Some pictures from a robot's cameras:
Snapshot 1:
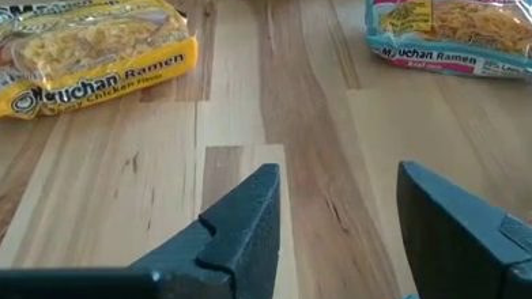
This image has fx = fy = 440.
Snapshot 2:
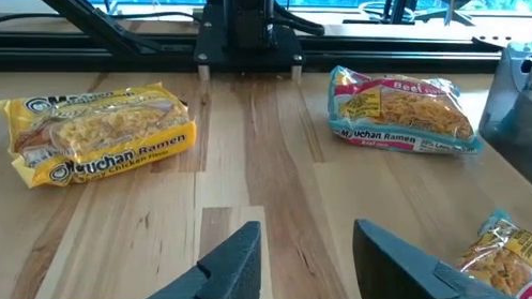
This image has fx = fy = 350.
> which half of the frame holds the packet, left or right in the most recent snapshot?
left
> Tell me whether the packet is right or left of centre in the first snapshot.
left
